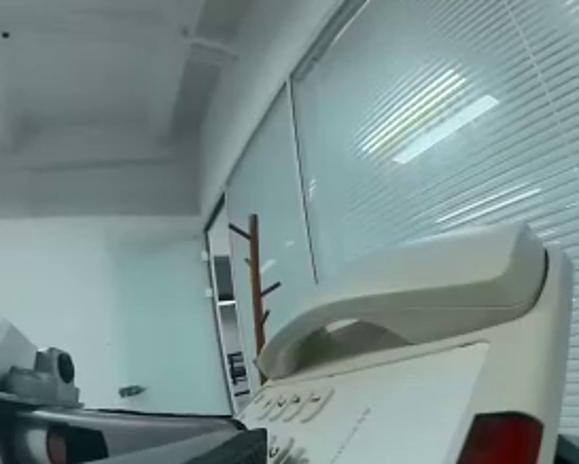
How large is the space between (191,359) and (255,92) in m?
2.46

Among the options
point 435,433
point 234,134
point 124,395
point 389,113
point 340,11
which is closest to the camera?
point 435,433

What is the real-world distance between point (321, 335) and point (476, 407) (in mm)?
80

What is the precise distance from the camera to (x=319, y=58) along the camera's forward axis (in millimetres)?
1374

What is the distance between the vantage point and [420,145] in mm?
819

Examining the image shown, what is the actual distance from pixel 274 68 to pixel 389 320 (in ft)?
6.32

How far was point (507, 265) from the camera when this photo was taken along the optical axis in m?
0.07

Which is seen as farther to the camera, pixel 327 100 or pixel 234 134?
pixel 234 134

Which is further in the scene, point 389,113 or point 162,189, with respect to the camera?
point 162,189

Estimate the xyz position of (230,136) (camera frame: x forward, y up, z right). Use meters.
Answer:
(2.487, 0.704, -0.453)

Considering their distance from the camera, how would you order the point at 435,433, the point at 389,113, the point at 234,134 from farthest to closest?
the point at 234,134, the point at 389,113, the point at 435,433

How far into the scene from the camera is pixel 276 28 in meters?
1.82

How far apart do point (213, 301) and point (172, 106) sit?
6.595ft

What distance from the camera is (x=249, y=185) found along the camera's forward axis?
2113 millimetres

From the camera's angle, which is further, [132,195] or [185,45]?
[132,195]

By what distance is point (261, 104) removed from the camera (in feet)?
6.28

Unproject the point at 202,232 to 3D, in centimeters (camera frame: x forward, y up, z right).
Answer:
(363.3, 0.9, -94.0)

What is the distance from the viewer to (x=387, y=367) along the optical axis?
0.300 ft

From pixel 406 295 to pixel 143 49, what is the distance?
323.9 centimetres

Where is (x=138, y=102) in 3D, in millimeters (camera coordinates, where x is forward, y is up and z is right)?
(3223, 1271, -1523)

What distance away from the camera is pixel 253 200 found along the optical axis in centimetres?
203.5

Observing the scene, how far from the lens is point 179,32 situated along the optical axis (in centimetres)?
252.8

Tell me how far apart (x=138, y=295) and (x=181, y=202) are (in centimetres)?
107.2
